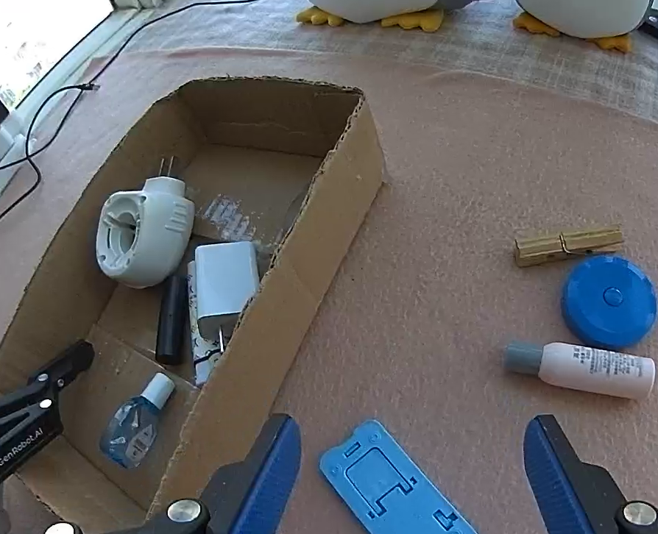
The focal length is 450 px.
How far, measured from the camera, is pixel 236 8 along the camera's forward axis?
0.50 metres

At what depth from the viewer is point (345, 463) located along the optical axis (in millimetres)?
196

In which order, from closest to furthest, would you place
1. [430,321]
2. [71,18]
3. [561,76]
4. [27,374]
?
1. [430,321]
2. [27,374]
3. [561,76]
4. [71,18]

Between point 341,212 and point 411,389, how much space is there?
0.310 ft

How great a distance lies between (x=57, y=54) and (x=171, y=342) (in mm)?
586

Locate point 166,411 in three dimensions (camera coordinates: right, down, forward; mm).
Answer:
(-94, 78, 236)

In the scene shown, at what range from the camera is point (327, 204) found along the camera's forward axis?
21.4 cm

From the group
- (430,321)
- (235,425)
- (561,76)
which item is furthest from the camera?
(561,76)

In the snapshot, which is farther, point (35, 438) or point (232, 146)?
point (232, 146)

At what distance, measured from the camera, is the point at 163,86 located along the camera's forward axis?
43.4cm

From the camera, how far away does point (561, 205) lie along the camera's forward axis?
23.5cm

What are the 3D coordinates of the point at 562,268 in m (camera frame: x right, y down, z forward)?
(0.121, -0.001, 0.216)

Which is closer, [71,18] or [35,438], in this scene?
[35,438]

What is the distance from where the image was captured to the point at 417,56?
342 millimetres

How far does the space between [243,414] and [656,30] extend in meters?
0.44

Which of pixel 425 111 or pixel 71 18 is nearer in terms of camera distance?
pixel 425 111

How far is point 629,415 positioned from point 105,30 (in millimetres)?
780

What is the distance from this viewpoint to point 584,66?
29.1cm

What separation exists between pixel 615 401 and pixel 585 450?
0.03 meters

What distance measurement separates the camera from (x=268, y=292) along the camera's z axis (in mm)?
187

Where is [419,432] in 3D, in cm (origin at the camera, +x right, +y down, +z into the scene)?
(4.1, 7.7, 19.7)

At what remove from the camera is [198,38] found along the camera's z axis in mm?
476

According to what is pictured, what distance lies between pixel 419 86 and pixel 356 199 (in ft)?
0.44
